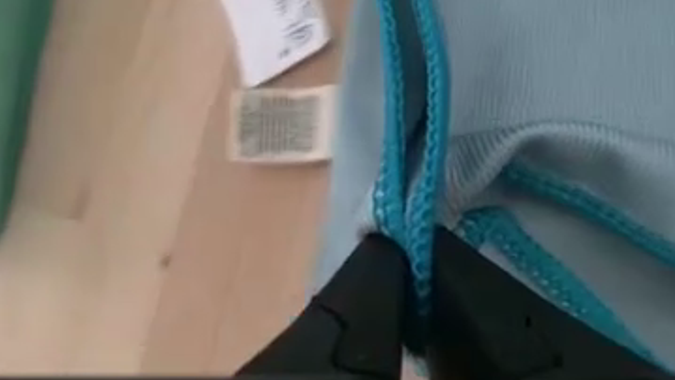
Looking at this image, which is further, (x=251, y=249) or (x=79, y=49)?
(x=79, y=49)

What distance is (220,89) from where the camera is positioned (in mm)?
221

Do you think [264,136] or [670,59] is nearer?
[670,59]

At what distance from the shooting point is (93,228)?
9.23 inches

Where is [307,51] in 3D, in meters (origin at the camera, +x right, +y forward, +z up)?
(-0.010, 0.207, 0.047)

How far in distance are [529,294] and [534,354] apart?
0.61 inches

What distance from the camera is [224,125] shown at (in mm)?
216

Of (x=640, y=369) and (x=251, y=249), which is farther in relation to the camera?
(x=251, y=249)

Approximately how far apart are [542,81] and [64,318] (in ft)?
0.617

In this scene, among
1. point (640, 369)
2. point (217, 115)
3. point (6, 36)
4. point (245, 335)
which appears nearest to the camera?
point (640, 369)

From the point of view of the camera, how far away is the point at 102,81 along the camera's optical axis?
0.818 feet

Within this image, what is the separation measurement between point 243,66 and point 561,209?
12.4 cm

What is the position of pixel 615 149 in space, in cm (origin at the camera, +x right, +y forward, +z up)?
(6.4, 13.9, 0.9)

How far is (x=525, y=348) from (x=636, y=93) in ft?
0.336

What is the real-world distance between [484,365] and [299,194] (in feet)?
0.436

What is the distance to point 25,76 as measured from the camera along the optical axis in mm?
267

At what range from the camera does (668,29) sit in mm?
144

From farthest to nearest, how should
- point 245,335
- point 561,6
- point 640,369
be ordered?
1. point 245,335
2. point 561,6
3. point 640,369

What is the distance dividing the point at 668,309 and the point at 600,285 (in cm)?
1.5

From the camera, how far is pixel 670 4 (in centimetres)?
14.5

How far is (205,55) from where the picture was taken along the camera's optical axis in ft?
0.745

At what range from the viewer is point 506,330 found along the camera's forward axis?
0.224 ft

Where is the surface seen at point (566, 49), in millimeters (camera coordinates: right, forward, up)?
(58, 150, 35)
